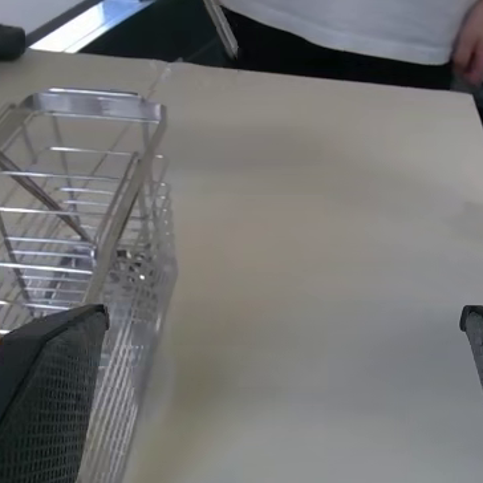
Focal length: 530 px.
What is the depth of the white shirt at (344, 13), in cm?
77.2
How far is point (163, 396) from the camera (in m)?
0.322
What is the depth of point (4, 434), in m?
0.062
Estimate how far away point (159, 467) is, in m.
0.290
